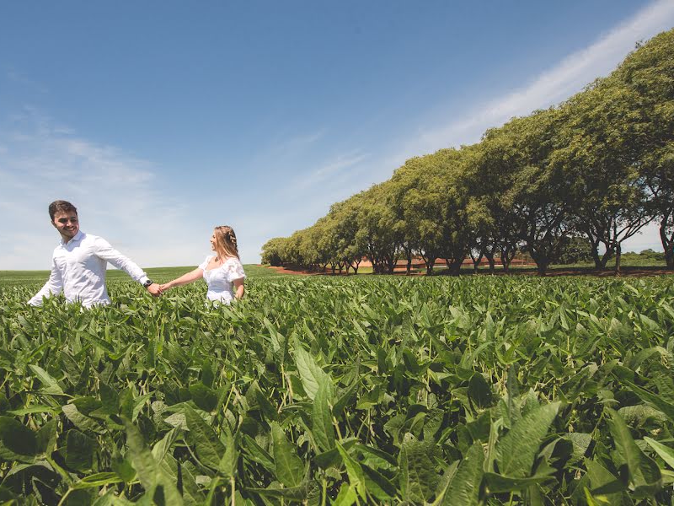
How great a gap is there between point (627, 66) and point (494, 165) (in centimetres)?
919

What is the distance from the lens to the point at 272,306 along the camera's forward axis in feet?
12.3

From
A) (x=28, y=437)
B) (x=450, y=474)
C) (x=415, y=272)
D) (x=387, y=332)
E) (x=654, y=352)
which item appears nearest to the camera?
(x=450, y=474)

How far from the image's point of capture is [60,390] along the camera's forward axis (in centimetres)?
133

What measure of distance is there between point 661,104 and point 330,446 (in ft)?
81.5

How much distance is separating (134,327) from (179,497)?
2.66 metres

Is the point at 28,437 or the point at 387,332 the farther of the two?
the point at 387,332

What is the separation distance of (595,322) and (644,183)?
2608 centimetres

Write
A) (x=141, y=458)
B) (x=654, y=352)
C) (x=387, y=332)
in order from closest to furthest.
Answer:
(x=141, y=458) < (x=654, y=352) < (x=387, y=332)

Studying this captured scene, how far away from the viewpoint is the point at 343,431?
4.56 ft

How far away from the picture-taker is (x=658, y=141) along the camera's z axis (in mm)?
17636

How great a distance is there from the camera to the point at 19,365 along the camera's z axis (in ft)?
5.59

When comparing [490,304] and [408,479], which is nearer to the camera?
[408,479]

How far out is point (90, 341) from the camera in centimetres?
205

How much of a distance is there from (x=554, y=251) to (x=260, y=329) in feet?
123

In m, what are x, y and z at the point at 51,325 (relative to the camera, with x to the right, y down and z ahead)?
(-2.39, 0.61, 2.97)

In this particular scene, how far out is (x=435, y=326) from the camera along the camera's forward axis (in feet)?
6.62

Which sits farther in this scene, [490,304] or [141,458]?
[490,304]

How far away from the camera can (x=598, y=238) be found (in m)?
30.4

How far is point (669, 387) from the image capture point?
3.49 feet

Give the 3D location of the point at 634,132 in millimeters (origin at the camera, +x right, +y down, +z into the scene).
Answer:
(16081, -6470, 17459)

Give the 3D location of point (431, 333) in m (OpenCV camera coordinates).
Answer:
(0.56, 0.47, 1.96)

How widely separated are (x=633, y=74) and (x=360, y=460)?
26368mm
